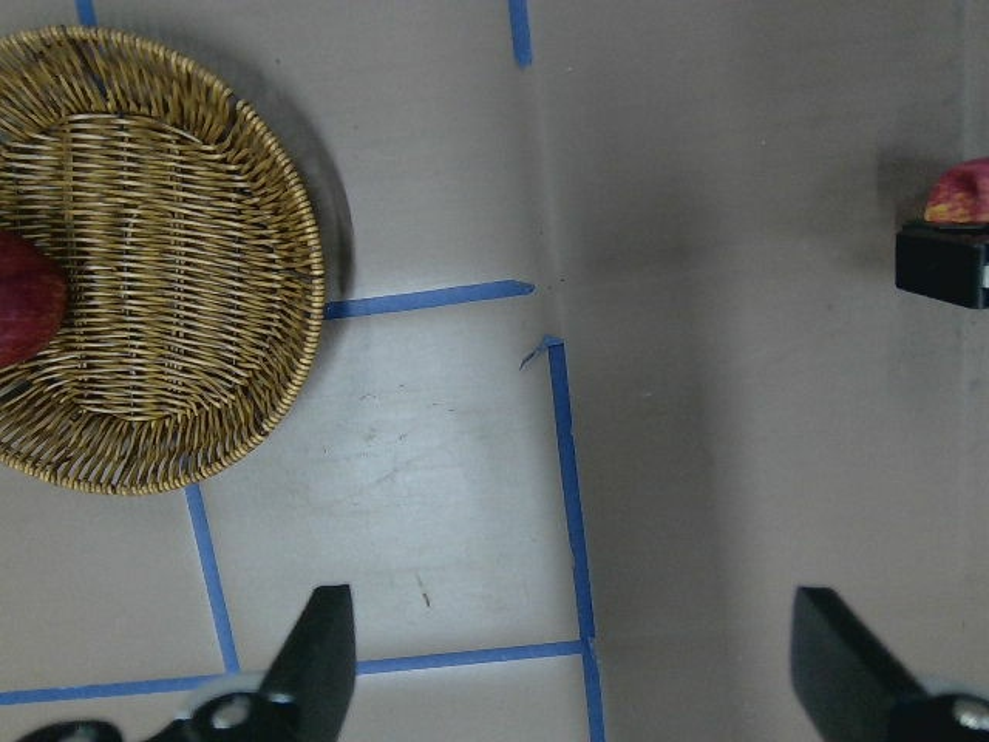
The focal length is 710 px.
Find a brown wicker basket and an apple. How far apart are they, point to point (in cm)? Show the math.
Brown wicker basket: pixel (142, 176), depth ≈ 40.9 cm
Apple: pixel (33, 279), depth ≈ 38.7 cm
Offset across the image ≈ 7.9 cm
Depth offset = 40.9 - 38.7 = 2.2 cm
Straight-line distance = √(offset across the image² + depth offset²) = √(7.9² + 2.2²) = 8.2 cm
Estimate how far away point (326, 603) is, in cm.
13.7
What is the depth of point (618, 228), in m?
0.41
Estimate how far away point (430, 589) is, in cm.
46.1
